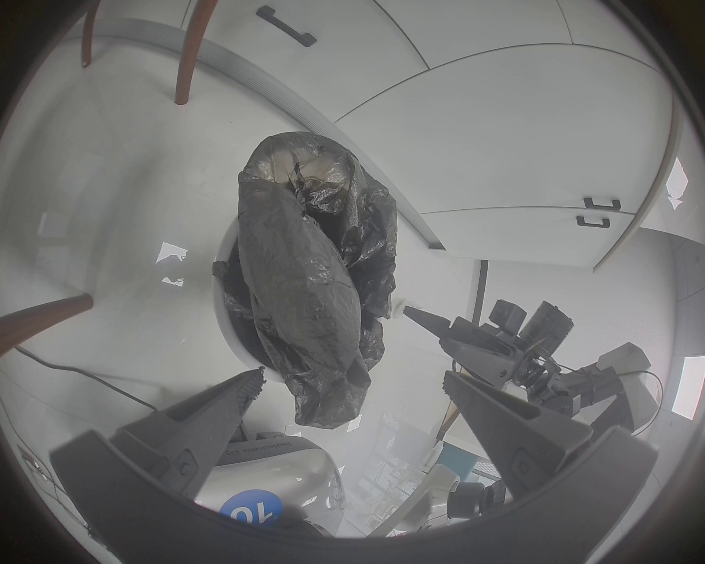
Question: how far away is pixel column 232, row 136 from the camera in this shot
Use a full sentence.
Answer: Pixel column 232, row 136 is at a depth of 11.2 inches.

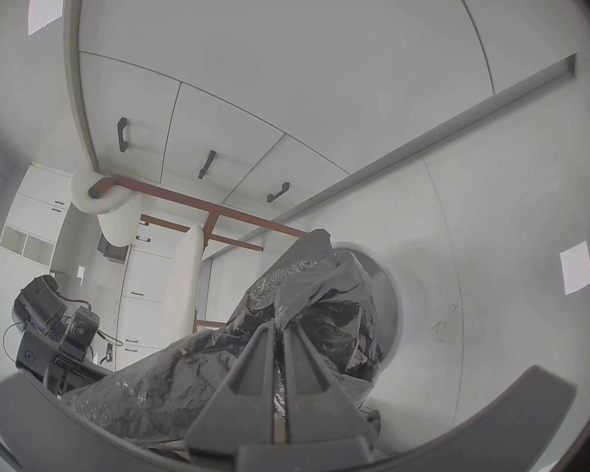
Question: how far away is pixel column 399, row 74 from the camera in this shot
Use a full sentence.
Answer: Pixel column 399, row 74 is at a depth of 8.5 inches.

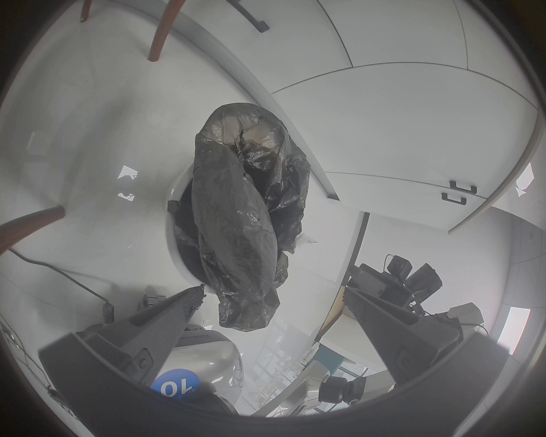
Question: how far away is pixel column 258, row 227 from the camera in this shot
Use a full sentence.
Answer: Pixel column 258, row 227 is at a depth of 4.0 inches.

